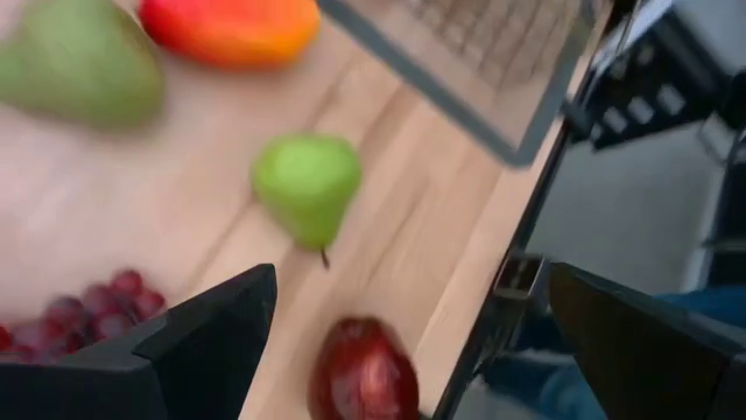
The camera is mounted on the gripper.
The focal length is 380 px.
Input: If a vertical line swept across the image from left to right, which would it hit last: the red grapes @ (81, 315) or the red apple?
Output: the red apple
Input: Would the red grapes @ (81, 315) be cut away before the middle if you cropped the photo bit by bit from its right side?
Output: no
